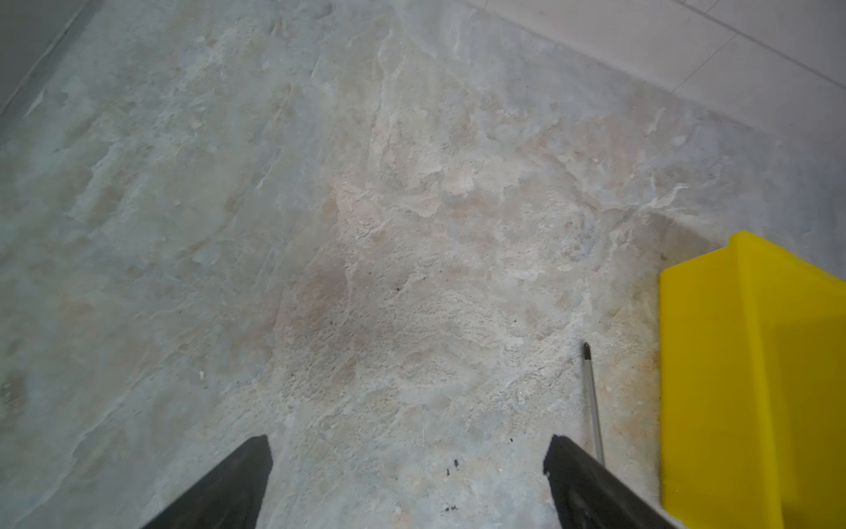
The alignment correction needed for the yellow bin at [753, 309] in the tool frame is 26 cm to the right and 4 cm down.
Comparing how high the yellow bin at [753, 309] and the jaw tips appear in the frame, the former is higher.
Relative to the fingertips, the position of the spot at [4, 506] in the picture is lower.
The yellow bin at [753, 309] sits 30 cm from the gripper's fingertips.
